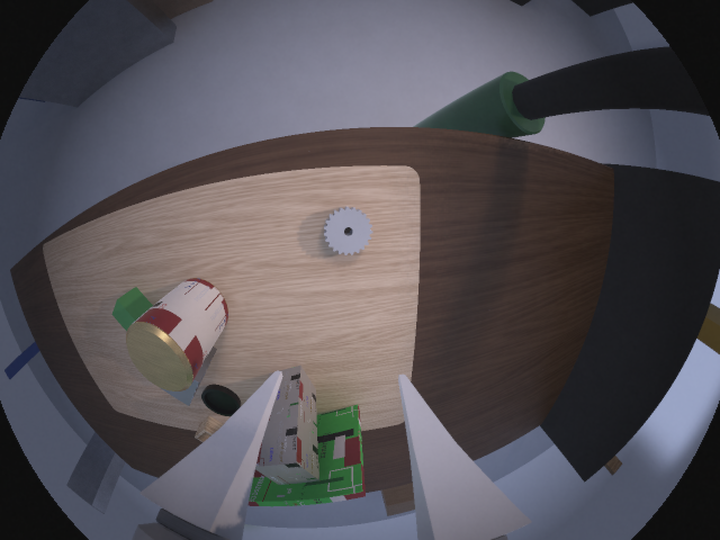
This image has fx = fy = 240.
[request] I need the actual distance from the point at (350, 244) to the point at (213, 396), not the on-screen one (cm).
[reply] 31.0 centimeters.
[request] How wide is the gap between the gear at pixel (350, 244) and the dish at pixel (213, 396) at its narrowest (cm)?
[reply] 25.8 centimeters.
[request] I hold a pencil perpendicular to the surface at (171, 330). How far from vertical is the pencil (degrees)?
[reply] 89 degrees.
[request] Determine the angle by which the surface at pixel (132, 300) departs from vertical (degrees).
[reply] 0 degrees.
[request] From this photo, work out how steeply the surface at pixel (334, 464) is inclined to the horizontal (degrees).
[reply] 68 degrees.
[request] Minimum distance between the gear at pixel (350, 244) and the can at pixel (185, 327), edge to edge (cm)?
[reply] 13.3 centimeters.
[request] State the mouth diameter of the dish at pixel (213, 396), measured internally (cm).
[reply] 5.4 centimeters.
